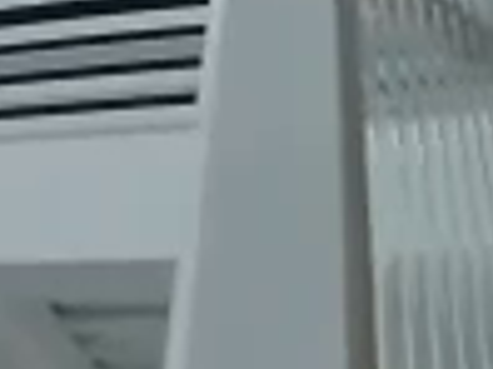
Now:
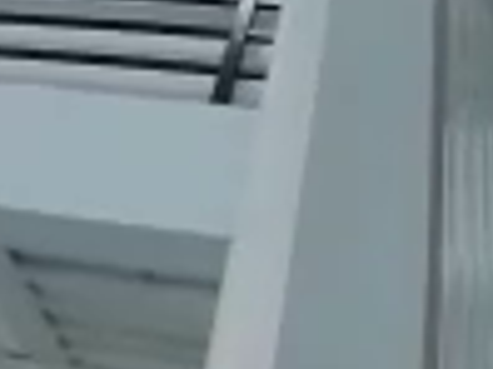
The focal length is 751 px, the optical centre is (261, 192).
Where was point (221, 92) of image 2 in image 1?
hidden
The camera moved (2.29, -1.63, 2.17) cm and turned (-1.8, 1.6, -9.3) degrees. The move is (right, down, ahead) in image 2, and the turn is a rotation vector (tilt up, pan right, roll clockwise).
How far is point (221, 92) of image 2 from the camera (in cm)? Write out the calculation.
In image 1: hidden, so can't triangulate
Depth by eye ≈ 246.4 cm
